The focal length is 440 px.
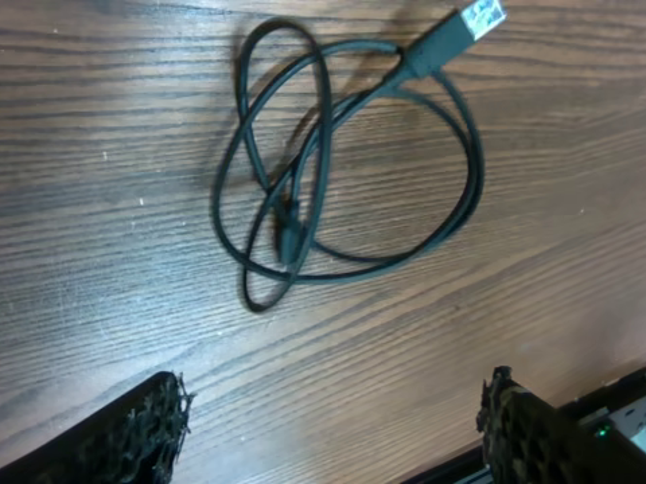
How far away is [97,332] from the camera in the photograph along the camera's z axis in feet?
0.66

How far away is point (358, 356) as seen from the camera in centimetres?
27.6

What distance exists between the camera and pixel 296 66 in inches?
7.12

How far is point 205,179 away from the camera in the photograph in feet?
0.62

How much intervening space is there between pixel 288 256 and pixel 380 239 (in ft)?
0.18

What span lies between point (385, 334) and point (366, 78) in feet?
0.51

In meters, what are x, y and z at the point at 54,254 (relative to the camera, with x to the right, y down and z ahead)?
(-0.108, 0.005, 0.178)

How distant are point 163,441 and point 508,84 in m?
0.23

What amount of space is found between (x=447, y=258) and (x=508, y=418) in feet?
0.62

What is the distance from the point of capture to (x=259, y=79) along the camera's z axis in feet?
0.59

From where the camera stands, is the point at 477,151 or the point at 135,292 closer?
the point at 135,292

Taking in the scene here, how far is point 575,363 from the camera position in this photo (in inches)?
15.75

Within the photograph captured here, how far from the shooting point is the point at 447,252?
26.7 cm

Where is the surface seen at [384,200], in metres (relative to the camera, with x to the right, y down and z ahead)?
(0.033, -0.022, 0.231)

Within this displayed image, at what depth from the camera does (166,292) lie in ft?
0.67

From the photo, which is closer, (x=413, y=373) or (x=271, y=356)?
(x=271, y=356)

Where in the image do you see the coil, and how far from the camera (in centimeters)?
[338,176], 21.4 centimeters

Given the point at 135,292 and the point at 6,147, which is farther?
the point at 135,292

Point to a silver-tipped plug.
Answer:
[479,20]
